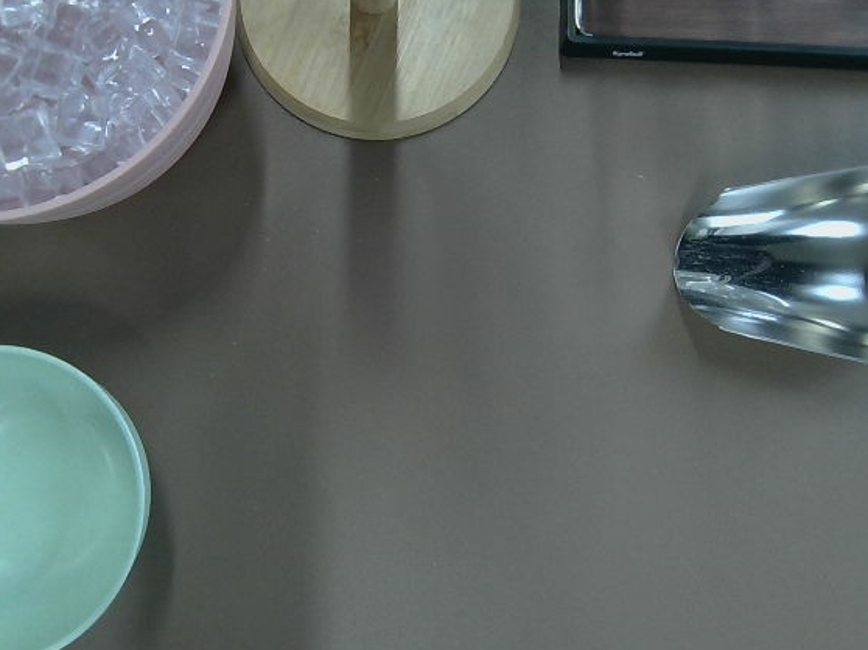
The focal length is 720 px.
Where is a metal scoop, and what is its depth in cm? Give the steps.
Pixel: (786, 266)
Edges: (775, 181), (775, 344)
Size in pixels = 344 − 181 = 163 px
Physical size ≈ 8.0 cm
Depth = focal length × physical size ÷ size in pixels = 720 × 8.0 ÷ 163 = 35.3 cm
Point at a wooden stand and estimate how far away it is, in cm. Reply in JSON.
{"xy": [378, 27], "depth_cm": 37.6}
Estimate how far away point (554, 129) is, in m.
0.381
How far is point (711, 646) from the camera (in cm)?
35.3
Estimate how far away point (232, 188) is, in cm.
37.8
